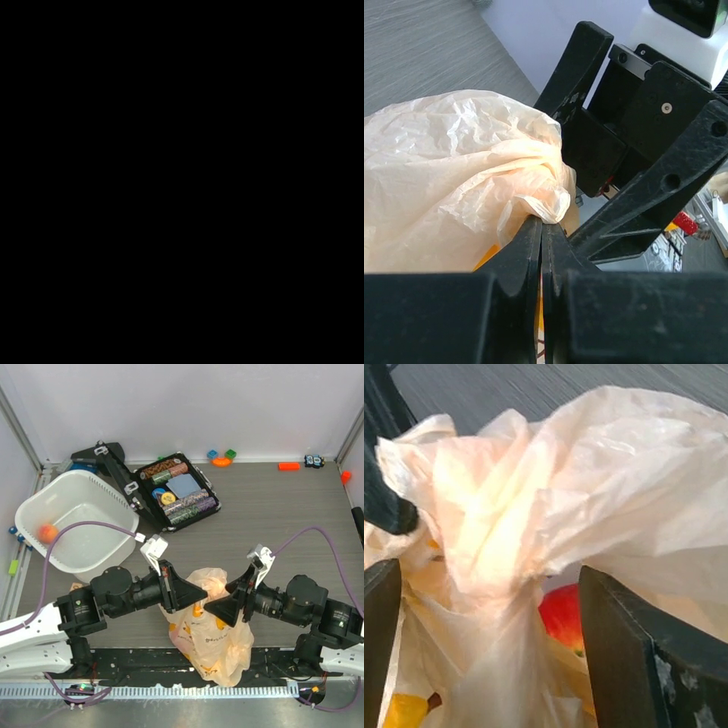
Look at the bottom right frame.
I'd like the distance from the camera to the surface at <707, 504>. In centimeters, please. 13.4 centimeters.
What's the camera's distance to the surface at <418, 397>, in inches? 24.5 inches.
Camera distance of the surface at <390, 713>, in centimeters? 14.3 centimeters.
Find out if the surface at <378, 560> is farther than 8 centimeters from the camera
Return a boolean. True
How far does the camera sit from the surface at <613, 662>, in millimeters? 112 millimeters.
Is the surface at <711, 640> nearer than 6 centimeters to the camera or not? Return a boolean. False
